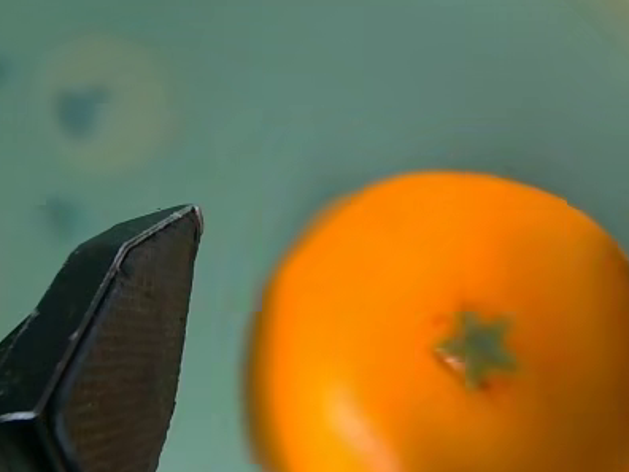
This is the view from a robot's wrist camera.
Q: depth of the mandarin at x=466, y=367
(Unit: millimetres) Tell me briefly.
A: Maybe 85 millimeters.
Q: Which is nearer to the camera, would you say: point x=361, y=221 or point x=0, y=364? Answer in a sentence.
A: Point x=0, y=364 is closer to the camera.
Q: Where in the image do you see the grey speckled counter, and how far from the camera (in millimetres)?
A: The camera can't see the grey speckled counter from here.
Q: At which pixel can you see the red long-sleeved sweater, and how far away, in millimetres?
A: I can't spot any red long-sleeved sweater.
